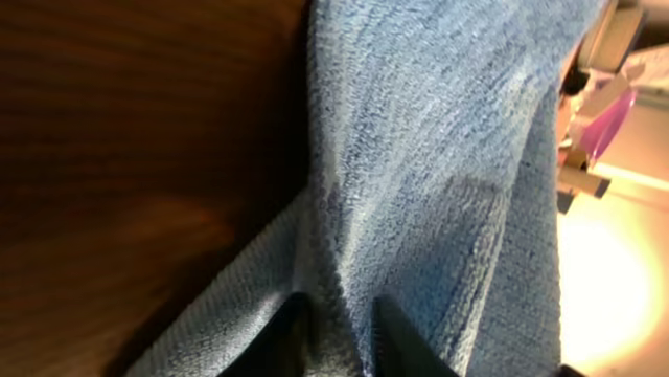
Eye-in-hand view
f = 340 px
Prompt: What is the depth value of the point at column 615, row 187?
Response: 265.7 centimeters

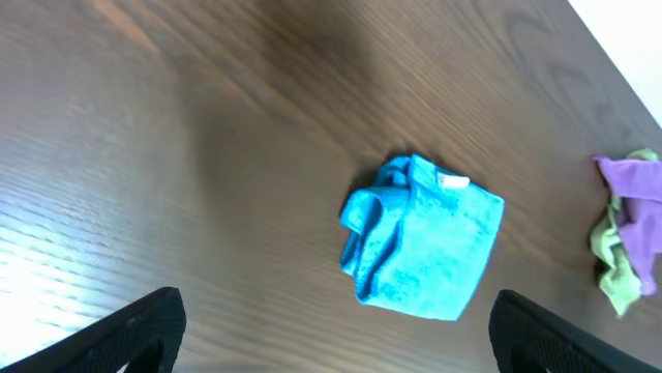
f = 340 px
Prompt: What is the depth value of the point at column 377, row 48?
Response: 30.4 centimeters

